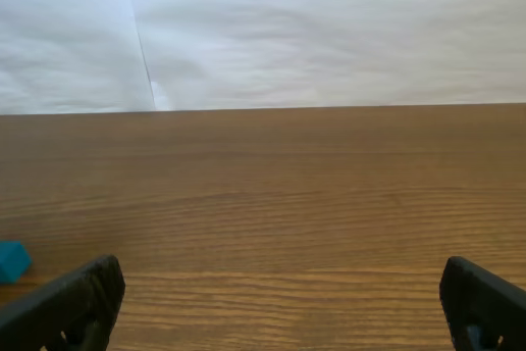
the blue cube horizontal side vs hand = left
gripper advance to level with the blue cube (millimetres) = 146
